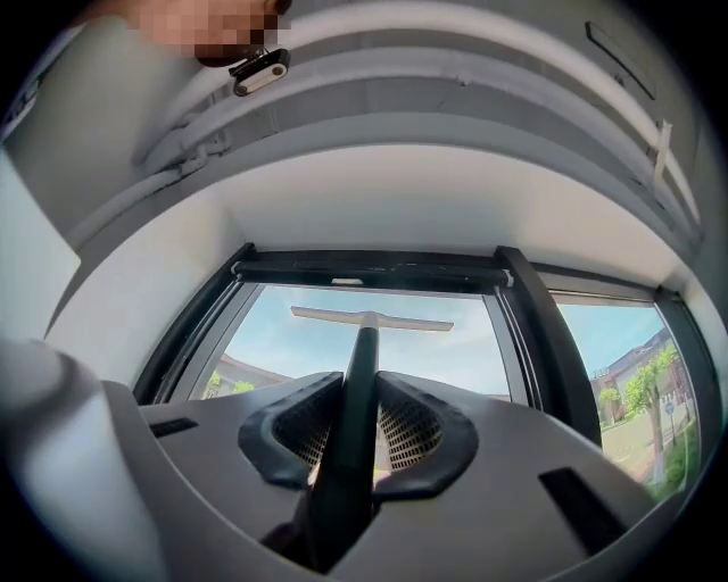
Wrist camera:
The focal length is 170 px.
the squeegee near column 367, row 323-the surface at column 413, row 427 closer to camera	surface at column 413, row 427
the surface at column 333, row 246 depth (m)	0.557
point-to-point distance the squeegee near column 367, row 323–the surface at column 349, row 421 (m)	0.086
range to the surface at column 485, row 210 (m)	0.376
